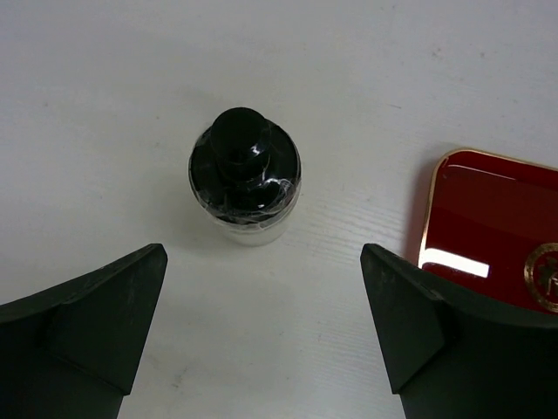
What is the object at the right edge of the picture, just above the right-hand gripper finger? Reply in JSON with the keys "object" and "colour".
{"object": "tray", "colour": "red with a gold rim"}
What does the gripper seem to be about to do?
It seems to be moving in from above to pick up the bottle.
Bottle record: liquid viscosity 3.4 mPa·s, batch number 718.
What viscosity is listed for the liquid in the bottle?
The listed viscosity is 3.4 mPa·s.
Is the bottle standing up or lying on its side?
The bottle is standing upright.
Is the surface at (x=337, y=392) or is the white bottle @ (x=246, y=179) the farther one from the camera?
The surface at (x=337, y=392)
